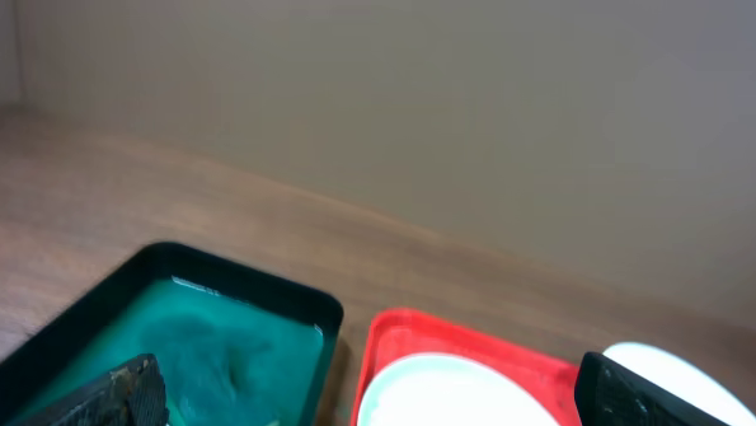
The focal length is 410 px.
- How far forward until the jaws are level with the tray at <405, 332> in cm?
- 26.5 cm
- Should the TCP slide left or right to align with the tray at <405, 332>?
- right
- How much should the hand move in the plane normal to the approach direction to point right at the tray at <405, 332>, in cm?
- right: 3.5 cm; down: 21.0 cm
